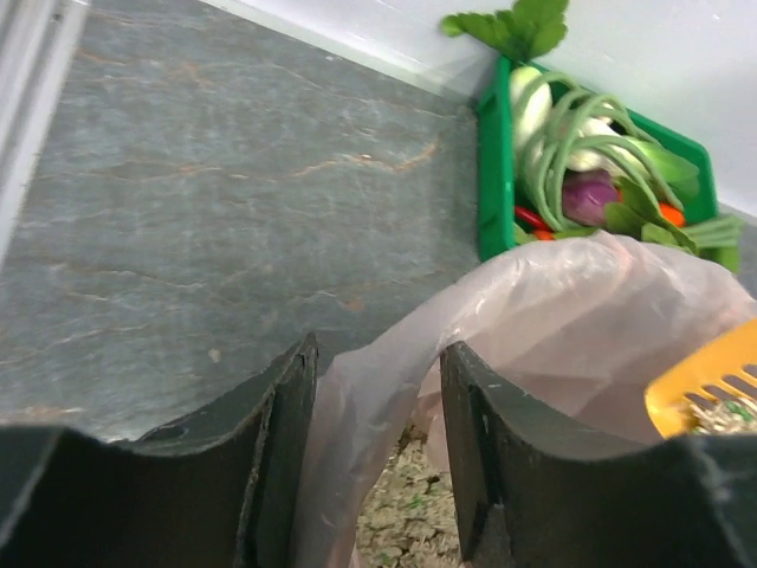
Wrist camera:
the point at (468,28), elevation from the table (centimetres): 7
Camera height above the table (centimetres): 38
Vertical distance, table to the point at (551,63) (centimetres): 7
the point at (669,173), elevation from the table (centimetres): 8
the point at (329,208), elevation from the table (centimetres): 0
